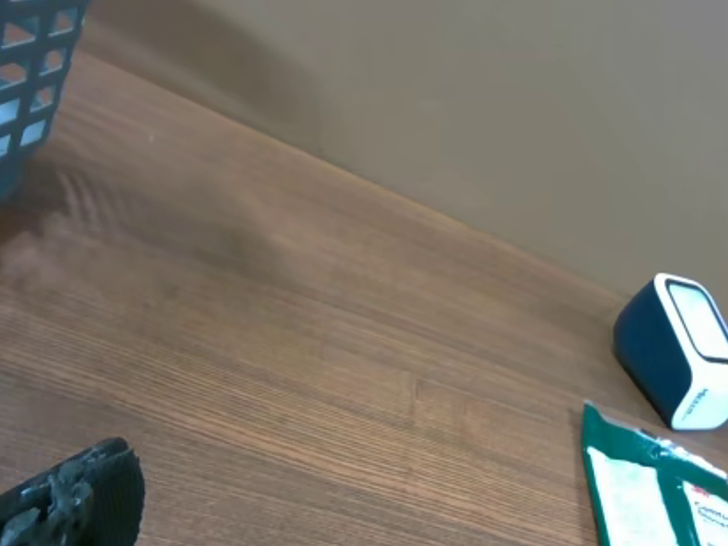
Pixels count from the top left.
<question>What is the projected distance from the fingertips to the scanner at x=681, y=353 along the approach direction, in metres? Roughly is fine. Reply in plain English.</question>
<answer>Counting only the direction the gripper points, the scanner at x=681, y=353 is ahead of the jaw tips by 0.33 m.</answer>
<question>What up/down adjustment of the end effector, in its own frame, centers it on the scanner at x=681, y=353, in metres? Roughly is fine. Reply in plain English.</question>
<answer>In the gripper frame, the vertical correction needed to align with the scanner at x=681, y=353 is 0.20 m down.</answer>
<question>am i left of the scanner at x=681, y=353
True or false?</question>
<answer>true</answer>
